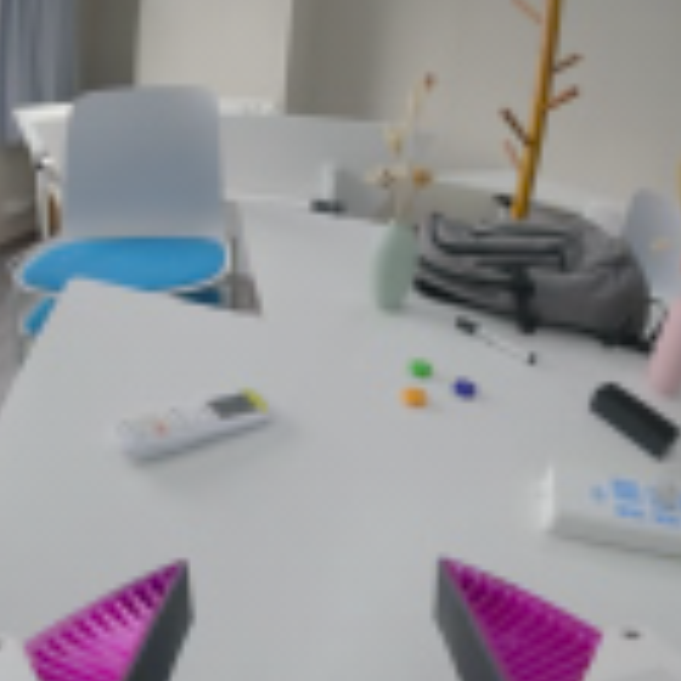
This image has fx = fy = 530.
Point to a wooden coat rack. If it isn't there, say 'N/A'.
column 556, row 27
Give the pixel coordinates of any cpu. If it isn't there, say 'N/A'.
N/A
Does the photo show a white table? Yes or no?
Yes.
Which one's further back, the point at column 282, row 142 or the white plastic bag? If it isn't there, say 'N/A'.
N/A
Find a grey bag. Give the pixel, then the depth in meters. If it isn't there, say 'N/A'.
column 519, row 270, 0.9 meters
If I'm looking through this camera, how far away is the point at column 3, row 179, in meters? A rough figure will do.
~2.8 meters.
